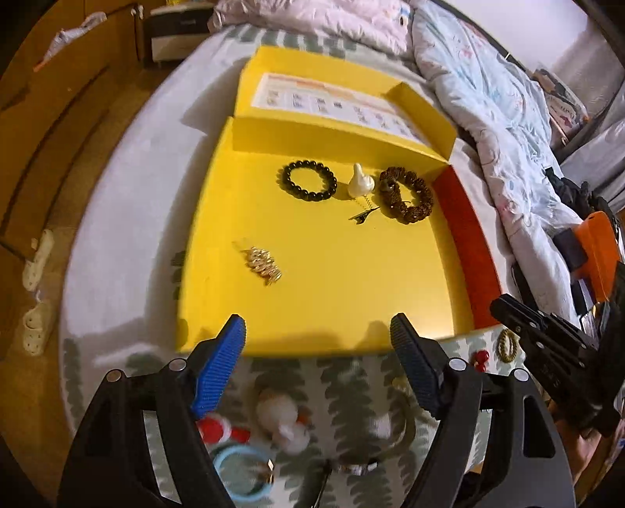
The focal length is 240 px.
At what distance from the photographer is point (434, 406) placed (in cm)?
6.1

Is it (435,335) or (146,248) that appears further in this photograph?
(435,335)

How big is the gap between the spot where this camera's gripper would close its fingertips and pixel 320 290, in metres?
0.102

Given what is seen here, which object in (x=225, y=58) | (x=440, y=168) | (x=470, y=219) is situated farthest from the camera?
(x=225, y=58)

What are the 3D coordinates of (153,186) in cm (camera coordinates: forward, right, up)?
(23.0, -18.8, 8.0)

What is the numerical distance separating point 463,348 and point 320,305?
0.198 m

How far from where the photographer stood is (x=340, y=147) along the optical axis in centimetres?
30.0

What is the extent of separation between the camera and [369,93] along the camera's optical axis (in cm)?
41.3

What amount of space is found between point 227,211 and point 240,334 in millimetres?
174

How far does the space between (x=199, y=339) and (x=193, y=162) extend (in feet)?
0.665

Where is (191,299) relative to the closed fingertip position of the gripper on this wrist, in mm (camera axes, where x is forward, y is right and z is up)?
(31, -91, 1)

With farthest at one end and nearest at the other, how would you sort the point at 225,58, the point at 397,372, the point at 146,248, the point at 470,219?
the point at 225,58 > the point at 470,219 > the point at 397,372 > the point at 146,248

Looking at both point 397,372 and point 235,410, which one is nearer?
point 235,410

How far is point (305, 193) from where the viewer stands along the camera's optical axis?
0.271 meters

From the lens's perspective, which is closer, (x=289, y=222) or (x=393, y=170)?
(x=289, y=222)

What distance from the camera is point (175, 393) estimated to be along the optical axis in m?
0.058

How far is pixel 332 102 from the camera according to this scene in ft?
1.059

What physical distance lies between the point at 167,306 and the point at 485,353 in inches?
14.61

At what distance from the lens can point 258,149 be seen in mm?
291

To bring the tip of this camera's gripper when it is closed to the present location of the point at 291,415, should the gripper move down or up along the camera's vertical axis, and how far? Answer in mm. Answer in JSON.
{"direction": "down", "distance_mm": 93}

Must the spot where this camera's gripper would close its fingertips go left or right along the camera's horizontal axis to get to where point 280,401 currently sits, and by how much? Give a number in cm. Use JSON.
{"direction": "left", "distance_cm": 2.6}

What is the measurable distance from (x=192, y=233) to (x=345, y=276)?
0.152m

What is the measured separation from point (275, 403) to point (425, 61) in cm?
97.8

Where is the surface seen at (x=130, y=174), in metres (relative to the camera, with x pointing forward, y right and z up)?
(0.234, -0.238, 0.105)

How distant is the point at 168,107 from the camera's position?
290 millimetres

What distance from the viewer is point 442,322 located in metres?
0.250

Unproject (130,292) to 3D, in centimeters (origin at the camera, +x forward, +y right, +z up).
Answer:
(18.3, -17.8, -3.7)
